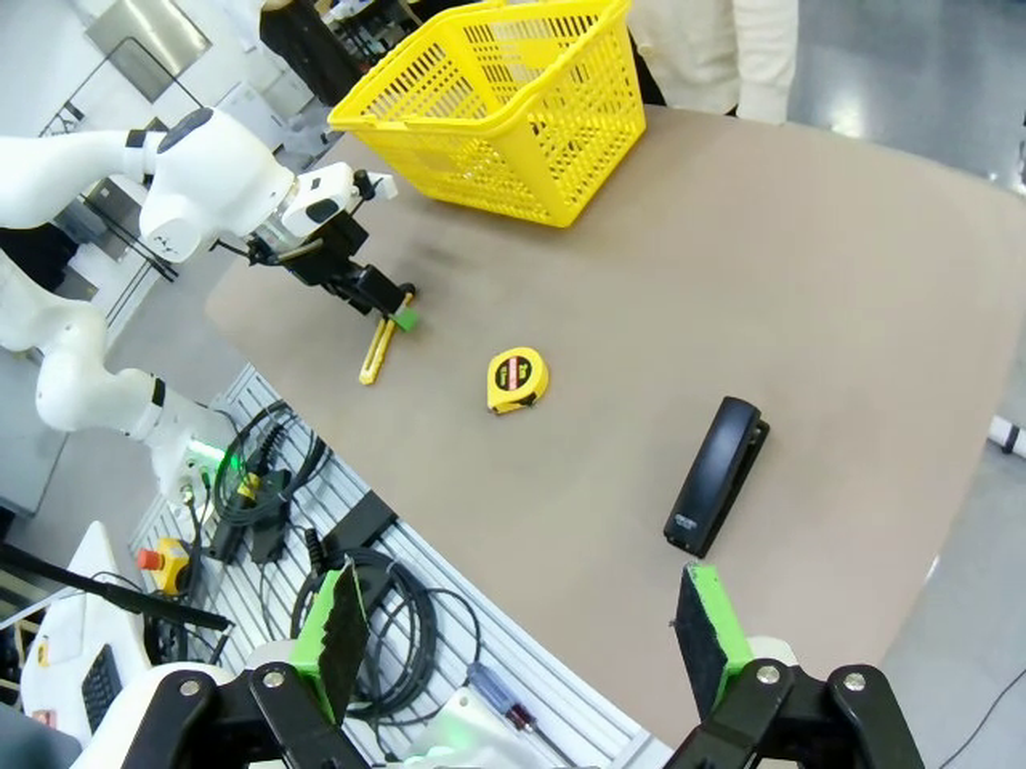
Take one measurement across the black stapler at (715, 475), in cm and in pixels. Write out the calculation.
Actual size ≈ 11.5 cm
Endpoints: (679, 549), (751, 405)
Size in the image = √((751 − 679)² + (549 − 405)²) = 161 px
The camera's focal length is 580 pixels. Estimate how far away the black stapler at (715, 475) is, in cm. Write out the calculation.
Depth = focal length × actual size / size in the image = 580 × 11.5 / 161 = 41.4 cm
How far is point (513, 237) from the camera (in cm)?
67.7
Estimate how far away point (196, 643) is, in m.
0.798
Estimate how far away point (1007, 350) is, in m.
0.351
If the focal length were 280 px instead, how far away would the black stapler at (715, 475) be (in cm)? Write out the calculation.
Depth = focal length × actual size / size in the image = 280 × 11.5 / 161 = 20.0 cm
